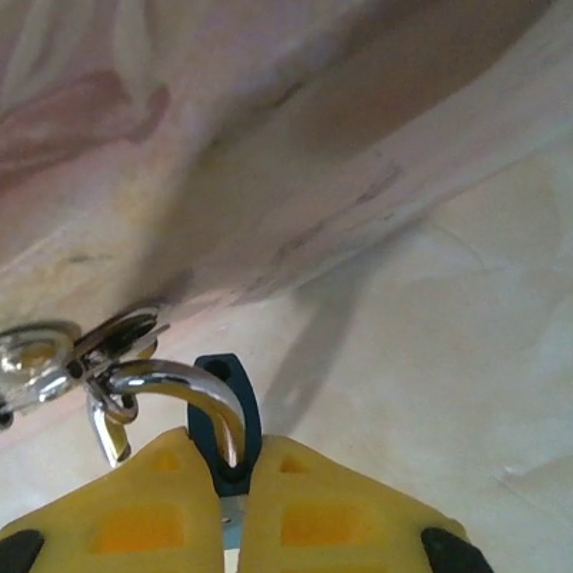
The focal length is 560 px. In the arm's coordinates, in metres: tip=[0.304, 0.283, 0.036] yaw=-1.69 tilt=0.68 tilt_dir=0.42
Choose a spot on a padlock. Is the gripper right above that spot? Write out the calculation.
Padlock: at (222, 402)
Spot straight below the gripper: (272, 438)
Gap right in the image ≈ 0.007 m (as if seen from straight overhead; perspective puts the point's pixel left of the landing spot)
Gap up in the image ≈ 0.013 m
Image right, in the arm's axes = (cos(yaw), sin(yaw)) = (cos(-1.69), sin(-1.69)) = (-0.119, -0.993)
Image up, in the arm's axes = (-sin(yaw), cos(yaw)) = (0.993, -0.119)
Move = gap right * image right + gap up * image up = 0.007 * (-0.119, -0.993) + 0.013 * (0.993, -0.119) = (0.012, -0.008) m
Goal = tip + move = (0.304, 0.283) + (0.012, -0.008) = (0.316, 0.275) m
Distance to move = sqrt(0.012^2 + (-0.008)^2) = 0.014 m
Lined up (within 0.02 m)? 0.014 < 0.02, so yes
